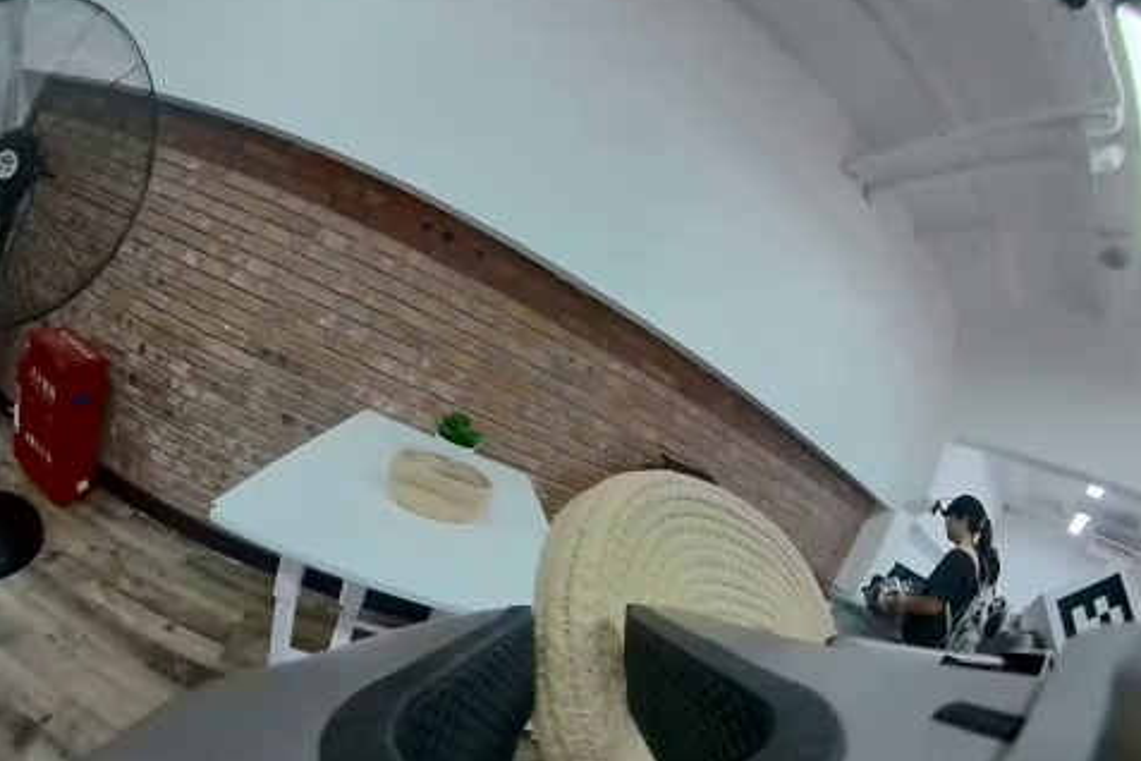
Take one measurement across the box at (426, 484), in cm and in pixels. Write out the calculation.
Physical size ~ 19.5 cm
Edges: (390, 474), (486, 501)
Size in the image = sqrt((486 - 390)**2 + (501 - 474)**2) = 100 px
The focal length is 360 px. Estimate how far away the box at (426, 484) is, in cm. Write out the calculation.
Depth = focal length * physical size / size in the image = 360 * 19.5 / 100 = 70.2 cm
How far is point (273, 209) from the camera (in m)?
0.86
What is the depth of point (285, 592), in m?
0.41
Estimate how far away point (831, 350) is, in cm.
151.9
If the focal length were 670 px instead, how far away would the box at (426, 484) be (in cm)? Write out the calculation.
Depth = focal length * physical size / size in the image = 670 * 19.5 / 100 = 130.7 cm
